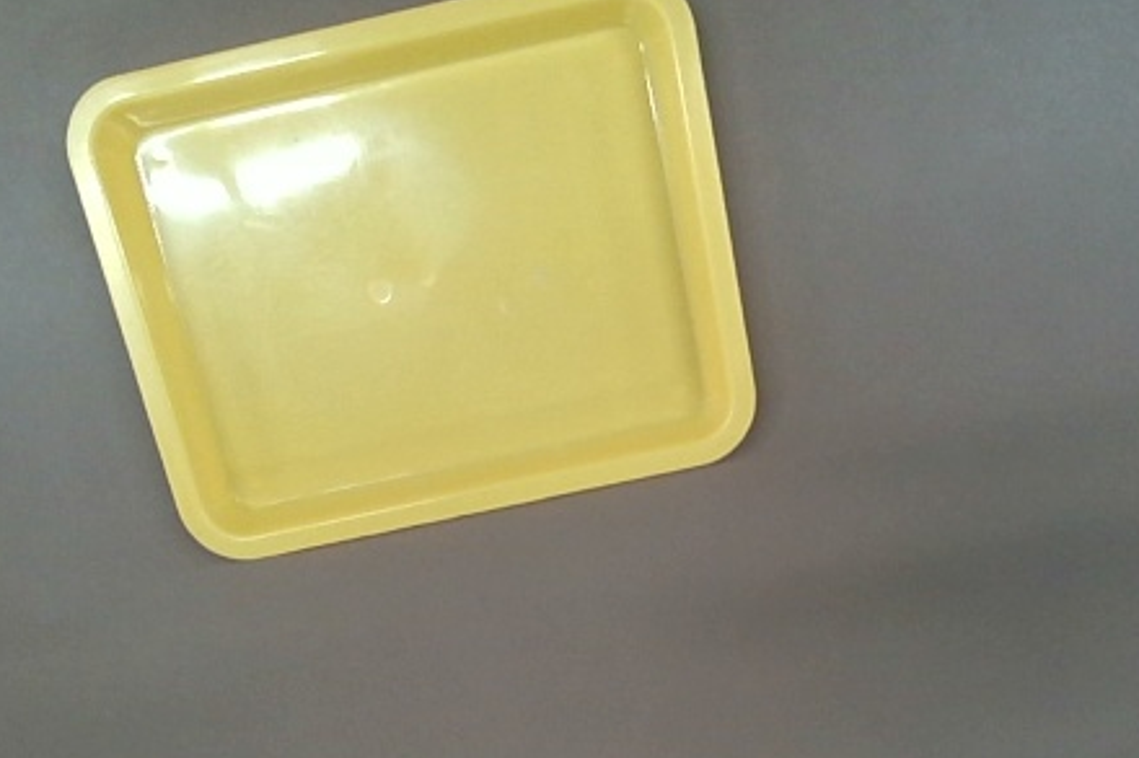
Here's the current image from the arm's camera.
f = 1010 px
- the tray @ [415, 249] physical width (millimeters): 334
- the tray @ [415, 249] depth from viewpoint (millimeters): 563
